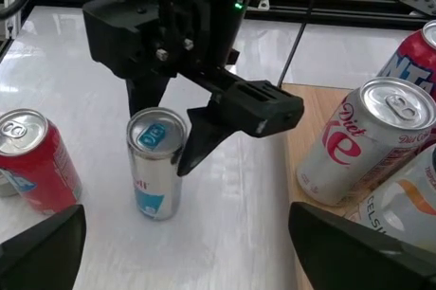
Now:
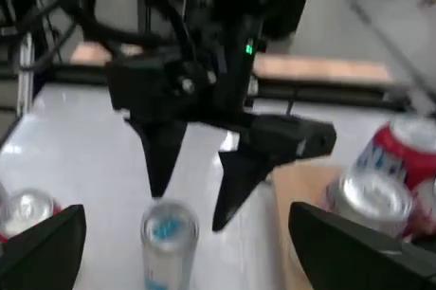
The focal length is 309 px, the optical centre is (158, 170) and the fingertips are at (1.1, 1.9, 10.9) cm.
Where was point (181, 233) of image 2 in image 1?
[171, 136]
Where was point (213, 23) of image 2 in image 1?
out of view
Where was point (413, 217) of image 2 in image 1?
out of view
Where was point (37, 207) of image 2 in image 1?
[31, 128]
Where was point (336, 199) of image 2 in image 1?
[354, 108]
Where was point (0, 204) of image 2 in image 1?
out of view
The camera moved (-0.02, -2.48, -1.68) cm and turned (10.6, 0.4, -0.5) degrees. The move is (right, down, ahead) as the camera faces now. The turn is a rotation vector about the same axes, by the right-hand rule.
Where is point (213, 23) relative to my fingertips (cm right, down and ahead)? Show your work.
Match in image 1: out of view, so can't triangulate
Estimated depth ≈ 20.1 cm
Right of the camera = (x - centre x) × depth / focal length = (213 - 158) × 20.1 / 309 = 3.6 cm
Down from the camera = (y - centre y) × depth / focal length = (23 - 170) × 20.1 / 309 = -9.6 cm
From the fingertips = (right, down, depth) - fingertips = (3.6, -9.6, 20.1) - (1.1, 1.9, 10.9) = (2.5, -11.5, 9.2) cm
Between the fingers? no
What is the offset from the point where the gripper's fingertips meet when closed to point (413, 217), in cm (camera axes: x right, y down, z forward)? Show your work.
Match in image 1: out of view, so can't triangulate
Estimated depth ≈ 26.3 cm
Right of the camera ≈ 22.1 cm
Down from the camera ≈ 4.0 cm
From the fingertips = (right, down, depth) - fingertips = (22.1, 4.0, 26.3) - (1.1, 1.9, 10.9) = (21.0, 2.1, 15.4) cm
Between the fingers? no
